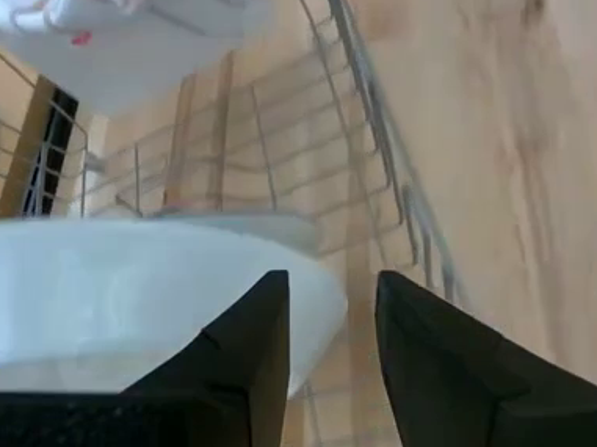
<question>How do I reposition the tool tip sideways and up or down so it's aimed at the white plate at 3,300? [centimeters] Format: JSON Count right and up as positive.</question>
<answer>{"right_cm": -8.4, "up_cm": -1.5}</answer>
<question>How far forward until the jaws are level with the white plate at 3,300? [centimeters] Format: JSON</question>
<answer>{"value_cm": 2.5}</answer>
